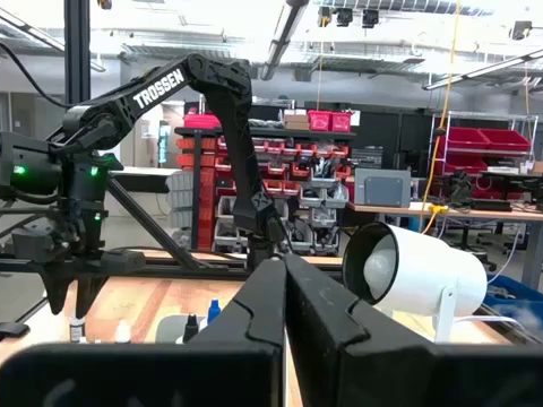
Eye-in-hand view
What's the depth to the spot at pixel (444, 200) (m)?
Approximately 2.719 meters.
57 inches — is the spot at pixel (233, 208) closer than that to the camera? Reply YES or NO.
YES
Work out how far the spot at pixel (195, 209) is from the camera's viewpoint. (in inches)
I'd say 102.6 inches.
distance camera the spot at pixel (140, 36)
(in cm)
Depth: 463.8 centimeters.
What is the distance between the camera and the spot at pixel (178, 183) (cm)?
Depth: 270.9 centimeters.
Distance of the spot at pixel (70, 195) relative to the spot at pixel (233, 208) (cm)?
~34.3 centimeters
